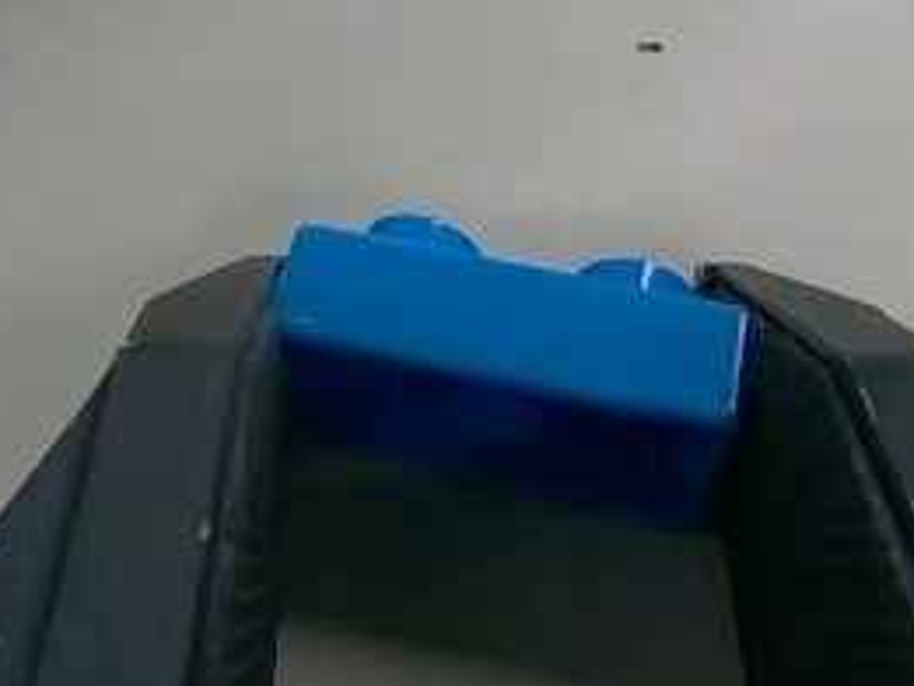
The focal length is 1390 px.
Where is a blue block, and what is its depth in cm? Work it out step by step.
Pixel: (439, 358)
Endpoints: (277, 312), (736, 411)
Apparent span = √((736 - 277)² + (411 - 312)²) = 470 px
Real span ≈ 3.2 cm
Distance from the camera = focal length · real span / apparent span = 1390 · 3.2 / 470 = 9.5 cm
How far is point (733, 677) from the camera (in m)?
0.090
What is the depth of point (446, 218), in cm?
10.8
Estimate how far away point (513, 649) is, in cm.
9.3
